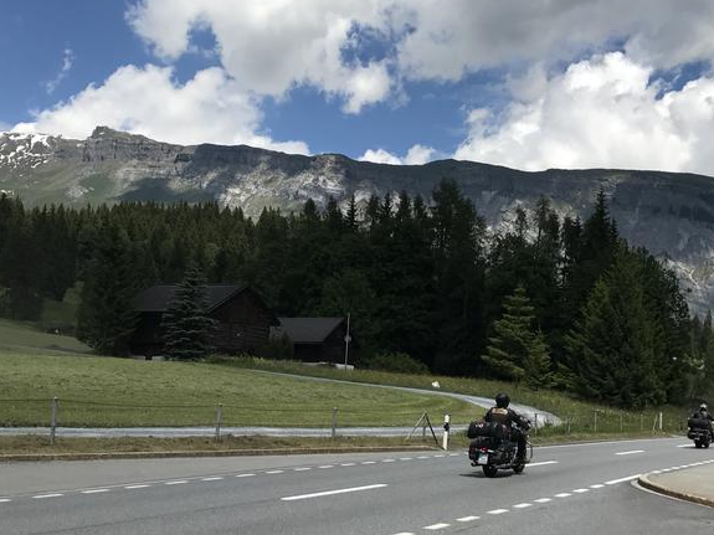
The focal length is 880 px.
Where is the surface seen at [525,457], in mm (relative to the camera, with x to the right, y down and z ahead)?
(4173, 4714, 21481)

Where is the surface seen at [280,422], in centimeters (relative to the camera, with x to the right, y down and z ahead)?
(-301, 611, 3425)

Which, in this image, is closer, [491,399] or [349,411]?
[349,411]

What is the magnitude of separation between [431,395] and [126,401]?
2953 cm

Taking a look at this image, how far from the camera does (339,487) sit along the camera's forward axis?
1598cm

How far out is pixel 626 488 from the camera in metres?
18.0

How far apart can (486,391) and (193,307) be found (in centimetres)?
2832

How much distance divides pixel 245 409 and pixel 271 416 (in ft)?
4.27

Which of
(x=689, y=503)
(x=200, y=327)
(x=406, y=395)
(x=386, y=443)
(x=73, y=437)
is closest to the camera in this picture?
(x=689, y=503)

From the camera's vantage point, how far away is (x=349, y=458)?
2422cm

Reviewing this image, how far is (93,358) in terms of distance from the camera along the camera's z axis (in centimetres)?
6473

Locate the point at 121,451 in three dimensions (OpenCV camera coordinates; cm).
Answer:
(-569, 446, 2118)

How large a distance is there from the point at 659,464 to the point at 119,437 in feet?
51.1

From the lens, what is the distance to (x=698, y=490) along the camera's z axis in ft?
54.9

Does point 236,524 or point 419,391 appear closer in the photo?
point 236,524

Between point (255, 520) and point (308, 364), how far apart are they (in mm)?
64696

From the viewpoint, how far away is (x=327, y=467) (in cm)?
2072

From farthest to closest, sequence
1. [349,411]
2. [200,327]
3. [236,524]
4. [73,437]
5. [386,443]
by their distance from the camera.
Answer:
[200,327], [349,411], [386,443], [73,437], [236,524]

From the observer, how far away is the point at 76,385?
41.4 metres

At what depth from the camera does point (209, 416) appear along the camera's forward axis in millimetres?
33903

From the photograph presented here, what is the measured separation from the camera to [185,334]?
78.8 m

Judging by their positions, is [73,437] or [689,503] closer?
[689,503]

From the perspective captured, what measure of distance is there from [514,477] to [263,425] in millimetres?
14328
